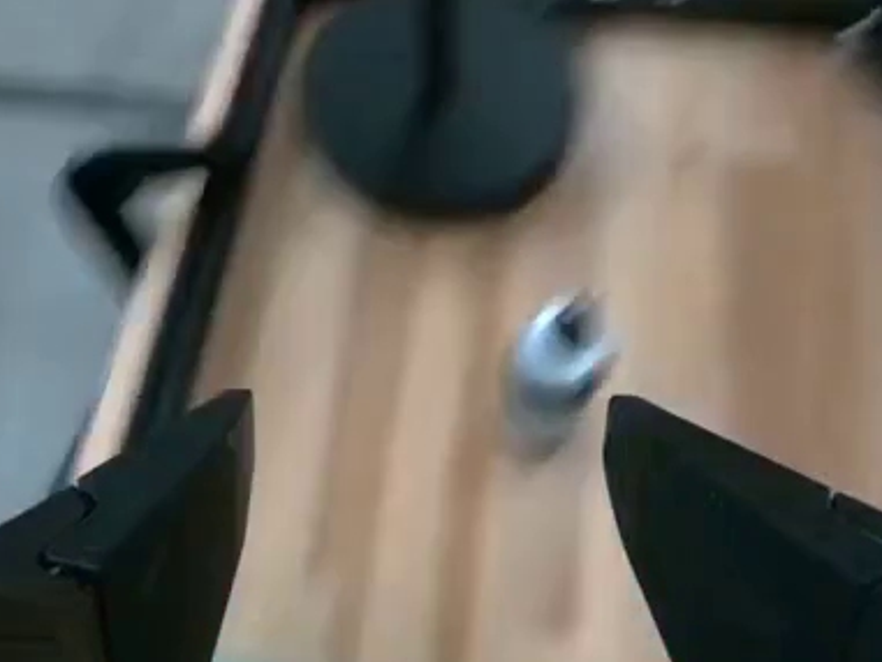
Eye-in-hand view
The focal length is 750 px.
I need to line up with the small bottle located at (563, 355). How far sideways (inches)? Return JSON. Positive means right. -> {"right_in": 2.1}
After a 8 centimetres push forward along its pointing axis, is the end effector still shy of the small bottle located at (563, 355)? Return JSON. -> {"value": true}
